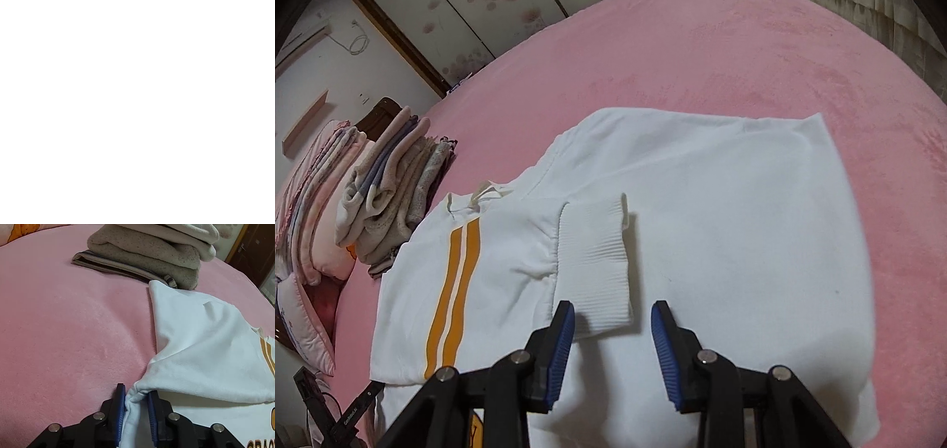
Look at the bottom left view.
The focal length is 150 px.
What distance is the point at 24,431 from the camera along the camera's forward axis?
0.064 metres

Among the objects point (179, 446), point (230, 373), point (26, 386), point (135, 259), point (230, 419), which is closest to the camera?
point (179, 446)

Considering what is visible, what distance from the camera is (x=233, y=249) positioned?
1506 millimetres

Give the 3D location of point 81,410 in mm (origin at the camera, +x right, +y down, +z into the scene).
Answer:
(-40, 53, 91)

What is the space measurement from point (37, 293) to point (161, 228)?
0.730 feet

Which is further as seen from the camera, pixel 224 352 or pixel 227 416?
pixel 224 352

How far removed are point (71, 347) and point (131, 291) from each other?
0.441 feet

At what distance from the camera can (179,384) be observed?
0.112 metres

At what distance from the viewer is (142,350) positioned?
14.9 centimetres

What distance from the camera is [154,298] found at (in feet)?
0.656

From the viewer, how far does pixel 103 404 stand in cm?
8.7

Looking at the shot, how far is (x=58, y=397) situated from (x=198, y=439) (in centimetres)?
9.9

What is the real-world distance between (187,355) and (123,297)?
12.2 cm

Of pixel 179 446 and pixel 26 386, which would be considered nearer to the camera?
pixel 179 446

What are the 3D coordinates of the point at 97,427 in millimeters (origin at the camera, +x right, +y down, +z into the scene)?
(-21, 49, 65)

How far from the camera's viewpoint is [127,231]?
0.222m

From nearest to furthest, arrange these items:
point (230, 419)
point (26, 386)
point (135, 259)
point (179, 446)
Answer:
point (179, 446)
point (26, 386)
point (230, 419)
point (135, 259)

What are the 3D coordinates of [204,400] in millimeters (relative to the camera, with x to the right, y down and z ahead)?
(65, 60, 120)

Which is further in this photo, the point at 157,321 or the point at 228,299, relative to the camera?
the point at 228,299

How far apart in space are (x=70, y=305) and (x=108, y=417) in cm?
14.0

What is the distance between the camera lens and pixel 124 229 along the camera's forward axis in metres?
0.221

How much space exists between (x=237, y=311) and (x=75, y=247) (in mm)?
417

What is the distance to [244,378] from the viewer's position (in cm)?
14.0
